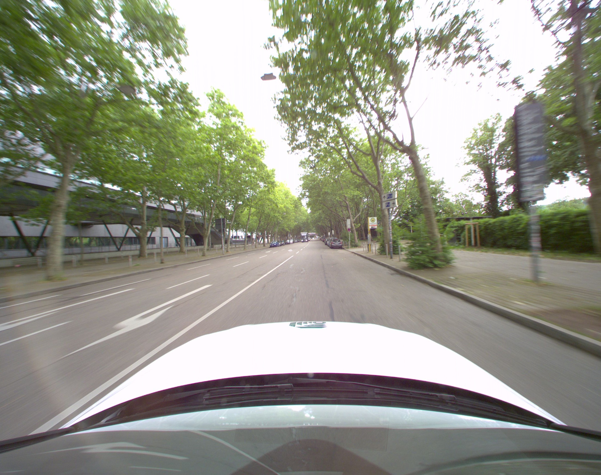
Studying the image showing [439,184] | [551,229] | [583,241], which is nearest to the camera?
[583,241]

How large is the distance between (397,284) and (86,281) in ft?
48.5

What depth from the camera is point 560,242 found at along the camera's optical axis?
12.3m

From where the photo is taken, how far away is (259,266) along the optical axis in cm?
1357

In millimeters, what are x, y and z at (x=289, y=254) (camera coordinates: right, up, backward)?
(-1586, -1802, -23014)

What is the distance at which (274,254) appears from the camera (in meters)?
23.5

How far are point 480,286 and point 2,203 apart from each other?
33086mm

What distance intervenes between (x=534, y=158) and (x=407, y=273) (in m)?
5.32

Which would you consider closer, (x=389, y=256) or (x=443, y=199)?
(x=389, y=256)

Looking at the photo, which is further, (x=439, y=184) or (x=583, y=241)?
(x=439, y=184)

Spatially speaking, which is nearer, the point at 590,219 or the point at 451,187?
the point at 590,219

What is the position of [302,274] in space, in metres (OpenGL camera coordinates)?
(-0.08, -1.62, -9.60)

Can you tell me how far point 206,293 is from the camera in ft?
22.6

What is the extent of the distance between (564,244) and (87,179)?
3413cm

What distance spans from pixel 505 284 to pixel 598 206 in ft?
25.9

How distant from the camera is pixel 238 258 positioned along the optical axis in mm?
20597

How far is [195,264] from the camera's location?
62.9ft

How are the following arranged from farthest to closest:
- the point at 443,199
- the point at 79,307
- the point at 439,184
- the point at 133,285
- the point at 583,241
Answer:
the point at 443,199
the point at 439,184
the point at 583,241
the point at 133,285
the point at 79,307

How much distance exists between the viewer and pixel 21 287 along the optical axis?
402 inches

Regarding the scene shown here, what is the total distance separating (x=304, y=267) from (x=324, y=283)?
4.57m

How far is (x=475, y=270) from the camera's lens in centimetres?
860

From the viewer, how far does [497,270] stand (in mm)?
8369

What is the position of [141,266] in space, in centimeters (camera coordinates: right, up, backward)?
(-1263, -234, -1741)
